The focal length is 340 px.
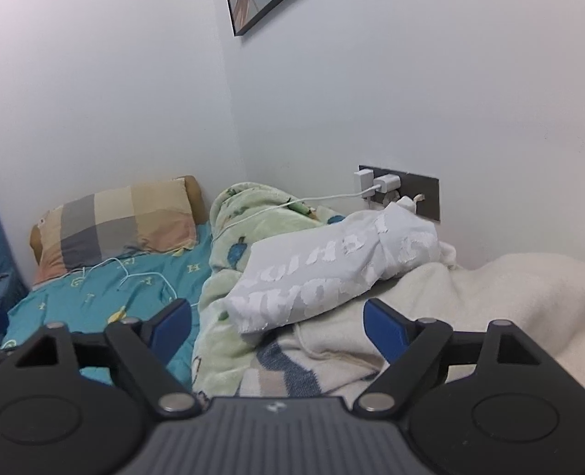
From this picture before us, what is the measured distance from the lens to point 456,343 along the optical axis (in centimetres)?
8.5

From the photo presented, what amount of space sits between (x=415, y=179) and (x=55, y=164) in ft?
4.97

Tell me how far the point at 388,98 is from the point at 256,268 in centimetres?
52.7

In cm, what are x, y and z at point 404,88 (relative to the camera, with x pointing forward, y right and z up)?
(66.8, 24.8, 32.4)

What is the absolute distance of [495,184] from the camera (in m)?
0.55

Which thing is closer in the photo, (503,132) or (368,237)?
(368,237)

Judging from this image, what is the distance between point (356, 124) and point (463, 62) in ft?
1.21

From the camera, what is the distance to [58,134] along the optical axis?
1.26 meters

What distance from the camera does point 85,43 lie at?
3.912 ft

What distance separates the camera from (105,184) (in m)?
1.41

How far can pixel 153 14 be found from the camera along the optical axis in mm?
1288

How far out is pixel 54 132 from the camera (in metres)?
1.25

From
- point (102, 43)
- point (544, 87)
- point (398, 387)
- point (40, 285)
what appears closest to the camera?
point (398, 387)

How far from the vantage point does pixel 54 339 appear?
0.07 m

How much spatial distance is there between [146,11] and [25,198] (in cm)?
109.1

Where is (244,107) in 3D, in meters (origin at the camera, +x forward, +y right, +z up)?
(1.459, -0.215, 0.590)

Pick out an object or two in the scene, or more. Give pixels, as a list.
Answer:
- cream blanket [525, 306]

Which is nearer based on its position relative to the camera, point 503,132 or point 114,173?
point 503,132
